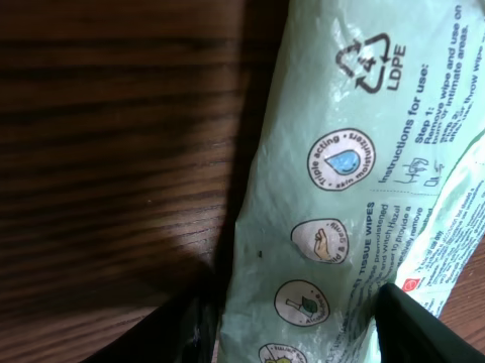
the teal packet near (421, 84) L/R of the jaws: right
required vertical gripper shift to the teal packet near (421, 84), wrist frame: up by 2.4 in
